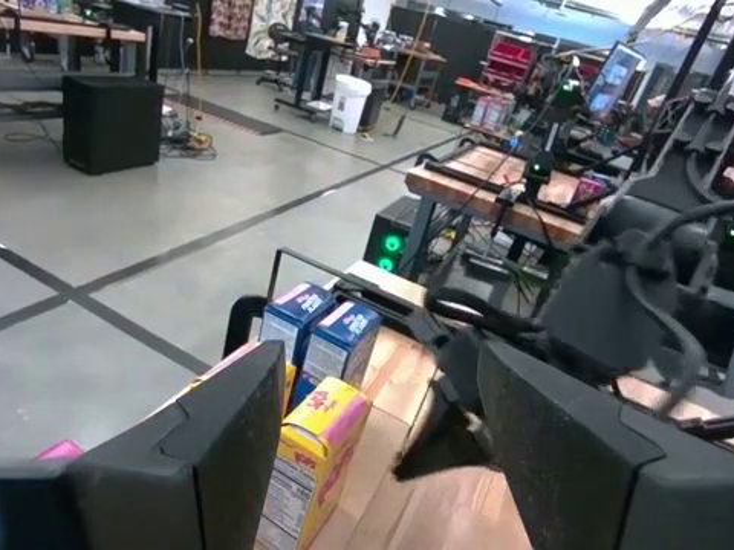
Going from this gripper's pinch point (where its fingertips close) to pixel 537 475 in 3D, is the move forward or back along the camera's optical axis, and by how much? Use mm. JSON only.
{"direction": "back", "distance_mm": 28}

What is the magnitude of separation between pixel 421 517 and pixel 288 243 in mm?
2548

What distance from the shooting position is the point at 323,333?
434 mm

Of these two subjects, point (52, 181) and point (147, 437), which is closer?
point (147, 437)

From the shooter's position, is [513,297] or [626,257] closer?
[626,257]

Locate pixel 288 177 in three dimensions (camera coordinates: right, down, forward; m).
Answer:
(-0.642, -0.786, 3.993)

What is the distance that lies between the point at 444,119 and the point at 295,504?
5.811 m

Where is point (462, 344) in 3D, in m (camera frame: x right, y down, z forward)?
(0.068, 0.050, 0.358)

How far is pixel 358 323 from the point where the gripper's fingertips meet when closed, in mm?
350

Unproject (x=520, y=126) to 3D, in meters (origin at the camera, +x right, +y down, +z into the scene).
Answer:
(0.663, -0.646, 2.177)

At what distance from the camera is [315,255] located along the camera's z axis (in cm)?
290.3

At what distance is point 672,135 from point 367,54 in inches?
213.83

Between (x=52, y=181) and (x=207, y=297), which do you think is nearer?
(x=207, y=297)

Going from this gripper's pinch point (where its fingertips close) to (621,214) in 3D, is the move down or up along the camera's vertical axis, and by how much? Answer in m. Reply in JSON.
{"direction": "up", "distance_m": 0.062}

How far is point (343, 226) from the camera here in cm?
341.3

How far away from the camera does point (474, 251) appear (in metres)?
2.778

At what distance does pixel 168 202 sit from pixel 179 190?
0.217 meters

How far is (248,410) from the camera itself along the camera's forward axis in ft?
0.244

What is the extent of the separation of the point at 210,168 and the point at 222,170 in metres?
0.092

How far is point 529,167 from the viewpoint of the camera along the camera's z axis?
1784 millimetres

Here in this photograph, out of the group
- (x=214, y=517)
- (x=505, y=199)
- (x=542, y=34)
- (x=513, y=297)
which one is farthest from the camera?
(x=542, y=34)

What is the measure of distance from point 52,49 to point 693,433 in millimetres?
4349

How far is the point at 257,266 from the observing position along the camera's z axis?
8.566 feet

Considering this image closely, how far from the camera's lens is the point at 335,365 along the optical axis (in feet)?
1.430

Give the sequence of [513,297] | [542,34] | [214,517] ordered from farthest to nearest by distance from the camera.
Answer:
[542,34]
[513,297]
[214,517]

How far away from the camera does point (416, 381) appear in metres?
0.690

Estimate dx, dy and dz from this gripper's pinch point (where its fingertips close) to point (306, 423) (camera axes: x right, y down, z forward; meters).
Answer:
(-0.045, 0.079, 0.216)
